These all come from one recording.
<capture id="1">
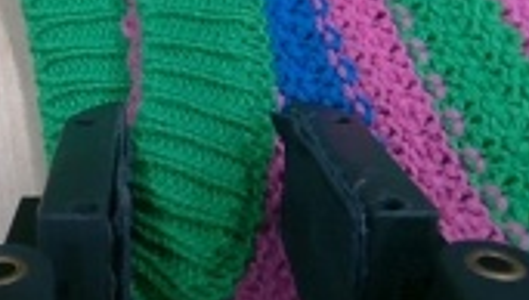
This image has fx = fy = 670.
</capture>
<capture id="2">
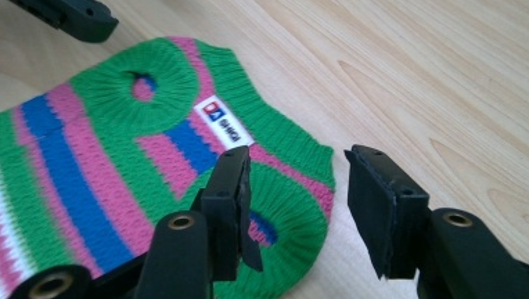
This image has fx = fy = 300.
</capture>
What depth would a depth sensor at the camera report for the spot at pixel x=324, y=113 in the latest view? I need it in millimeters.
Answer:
About 179 millimetres.
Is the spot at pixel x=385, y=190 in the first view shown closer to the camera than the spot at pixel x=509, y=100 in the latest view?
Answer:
Yes.
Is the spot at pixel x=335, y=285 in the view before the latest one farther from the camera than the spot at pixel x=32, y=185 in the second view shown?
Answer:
No.
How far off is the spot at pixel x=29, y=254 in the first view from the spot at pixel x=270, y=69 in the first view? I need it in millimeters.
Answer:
About 49 millimetres.
